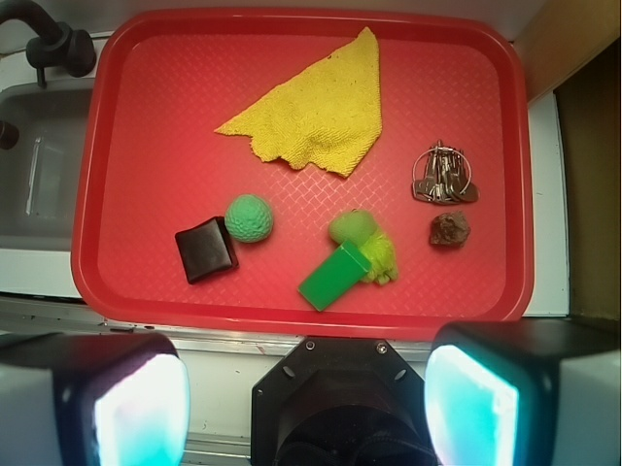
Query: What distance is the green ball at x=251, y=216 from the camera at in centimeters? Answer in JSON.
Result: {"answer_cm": 27.9}
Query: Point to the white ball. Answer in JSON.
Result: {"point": null}
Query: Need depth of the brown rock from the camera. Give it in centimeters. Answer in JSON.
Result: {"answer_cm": 28.3}
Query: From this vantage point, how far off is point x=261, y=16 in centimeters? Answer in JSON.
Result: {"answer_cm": 30.9}
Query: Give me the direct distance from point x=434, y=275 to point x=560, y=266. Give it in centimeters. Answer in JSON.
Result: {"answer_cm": 13.2}
